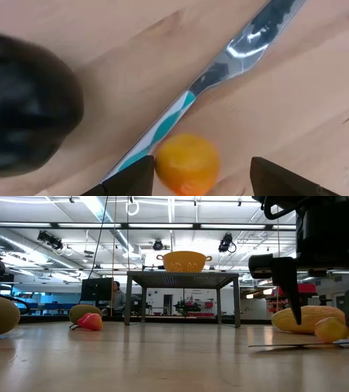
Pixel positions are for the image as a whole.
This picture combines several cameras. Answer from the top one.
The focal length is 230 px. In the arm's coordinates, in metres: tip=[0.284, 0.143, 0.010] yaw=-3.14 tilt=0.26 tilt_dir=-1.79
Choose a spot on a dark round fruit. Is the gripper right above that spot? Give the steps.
Dark round fruit: at (10, 102)
Where the gripper would land: (208, 165)
Error right in the image: about -0.072 m
Error up in the image: about 0.030 m
Image right, in the arm's axes = (cos(yaw), sin(yaw)) = (cos(-3.14), sin(-3.14)) = (-1.000, -0.002)
Image up, in the arm's axes = (-sin(yaw), cos(yaw)) = (0.002, -1.000)
Move = error right * image right + error up * image up = -0.072 * (-1.000, -0.002) + 0.030 * (0.002, -1.000) = (0.072, -0.030) m
Goal = tip + move = (0.284, 0.143) + (0.072, -0.030) = (0.356, 0.113) m
Distance to move = sqrt(0.072^2 + (-0.030)^2) = 0.078 m
Lined up (within 0.02 m)? 0.078 >= 0.02, so no
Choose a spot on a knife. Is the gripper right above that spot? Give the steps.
Knife: at (204, 85)
Where the gripper would land: (208, 165)
Error right in the image: about 0.000 m
Error up in the image: about 0.038 m
Image right, in the arm's axes = (cos(yaw), sin(yaw)) = (cos(-3.14), sin(-3.14)) = (-1.000, -0.002)
Image up, in the arm's axes = (-sin(yaw), cos(yaw)) = (0.002, -1.000)
Move = error right * image right + error up * image up = 0.000 * (-1.000, -0.002) + 0.038 * (0.002, -1.000) = (0.000, -0.038) m
Goal = tip + move = (0.284, 0.143) + (0.000, -0.038) = (0.284, 0.105) m
Distance to move = sqrt(0.000^2 + (-0.038)^2) = 0.038 m
Lined up (within 0.02 m)? 0.038 >= 0.02, so no
